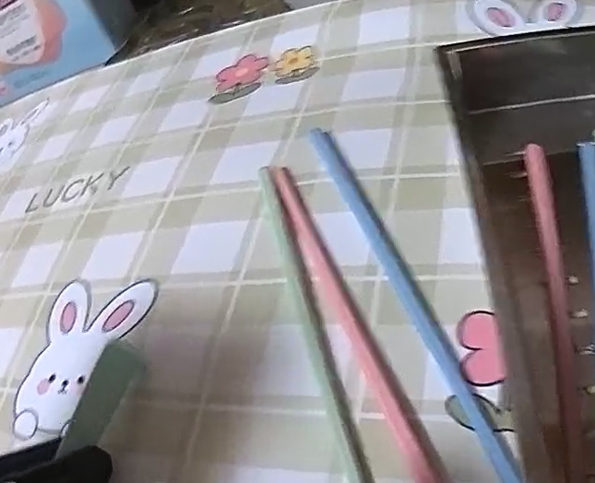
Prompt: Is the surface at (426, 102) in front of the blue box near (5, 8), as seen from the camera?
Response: yep

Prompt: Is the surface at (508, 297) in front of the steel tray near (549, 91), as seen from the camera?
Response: yep

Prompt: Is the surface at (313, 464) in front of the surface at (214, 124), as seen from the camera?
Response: yep

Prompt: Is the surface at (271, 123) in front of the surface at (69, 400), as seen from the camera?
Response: nope

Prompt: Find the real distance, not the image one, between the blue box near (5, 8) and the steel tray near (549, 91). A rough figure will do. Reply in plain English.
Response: In the real scene, the blue box near (5, 8) and the steel tray near (549, 91) are separated by 568 millimeters, point to point.

